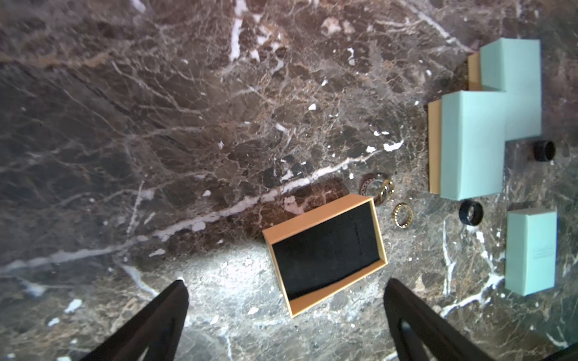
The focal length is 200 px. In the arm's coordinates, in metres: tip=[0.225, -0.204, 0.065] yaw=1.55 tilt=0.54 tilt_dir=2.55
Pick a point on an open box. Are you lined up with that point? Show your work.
Open box: pixel (325, 250)
Spot straight below the gripper: (261, 248)
Offset right in the picture ≈ 0.040 m
Offset up in the picture ≈ 0.003 m
Picture right, in the arm's axes = (cos(yaw), sin(yaw)) = (cos(1.55), sin(1.55)) = (0.021, 1.000)
Picture up, in the arm's axes = (-sin(yaw), cos(yaw)) = (-1.000, 0.021)
Move = offset right * picture right + offset up * picture up = 0.040 * (0.021, 1.000) + 0.003 * (-1.000, 0.021) = (-0.002, 0.040) m
Goal = tip + move = (0.225, -0.204) + (-0.002, 0.040) = (0.223, -0.164) m
Length of the move = sqrt((-0.002)^2 + 0.040^2) = 0.040 m
Lined up (within 0.02 m)? 0.040 >= 0.02, so no
